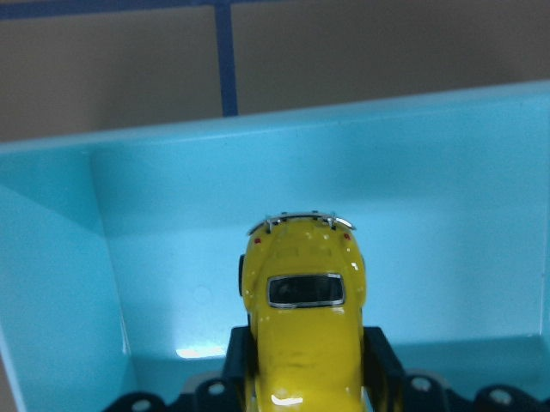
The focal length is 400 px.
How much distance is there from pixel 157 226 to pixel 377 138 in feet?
0.535

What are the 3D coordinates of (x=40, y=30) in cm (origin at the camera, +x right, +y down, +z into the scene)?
(-15.4, -11.5, 26.0)

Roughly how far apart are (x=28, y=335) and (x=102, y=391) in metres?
0.086

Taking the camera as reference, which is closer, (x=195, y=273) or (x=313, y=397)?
(x=313, y=397)

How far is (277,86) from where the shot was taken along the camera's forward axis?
0.259 meters

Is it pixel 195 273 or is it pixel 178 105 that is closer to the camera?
pixel 178 105

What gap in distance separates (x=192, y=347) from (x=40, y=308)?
4.65 inches

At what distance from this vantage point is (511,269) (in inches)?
10.88

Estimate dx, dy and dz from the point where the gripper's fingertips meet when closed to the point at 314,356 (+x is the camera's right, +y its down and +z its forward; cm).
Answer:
(0.1, -0.8, -2.9)

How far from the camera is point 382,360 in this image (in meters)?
0.124

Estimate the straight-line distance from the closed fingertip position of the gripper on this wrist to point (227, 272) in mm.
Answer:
138

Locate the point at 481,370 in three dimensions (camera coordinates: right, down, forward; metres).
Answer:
(0.152, 0.122, 0.296)

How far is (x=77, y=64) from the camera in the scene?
0.263 meters

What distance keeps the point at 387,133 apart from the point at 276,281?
0.160 metres

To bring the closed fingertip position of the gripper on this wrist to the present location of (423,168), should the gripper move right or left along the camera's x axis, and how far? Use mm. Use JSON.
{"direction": "right", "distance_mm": 85}

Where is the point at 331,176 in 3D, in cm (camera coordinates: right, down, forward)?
(3.7, -2.0, 26.9)

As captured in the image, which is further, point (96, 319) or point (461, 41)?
point (96, 319)

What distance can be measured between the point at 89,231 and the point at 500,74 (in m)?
0.286

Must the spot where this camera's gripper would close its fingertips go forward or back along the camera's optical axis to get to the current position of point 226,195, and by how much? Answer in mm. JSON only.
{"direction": "forward", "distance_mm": 116}

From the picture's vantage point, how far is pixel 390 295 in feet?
0.938

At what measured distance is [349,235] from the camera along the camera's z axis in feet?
0.503

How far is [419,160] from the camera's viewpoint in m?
0.264

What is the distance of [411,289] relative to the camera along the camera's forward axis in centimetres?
28.4

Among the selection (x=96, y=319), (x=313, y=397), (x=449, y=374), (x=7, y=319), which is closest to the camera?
(x=313, y=397)

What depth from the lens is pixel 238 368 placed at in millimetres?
121

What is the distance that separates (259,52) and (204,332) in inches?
8.00

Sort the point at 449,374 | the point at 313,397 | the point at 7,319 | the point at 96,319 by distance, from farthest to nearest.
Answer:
the point at 449,374 → the point at 96,319 → the point at 7,319 → the point at 313,397
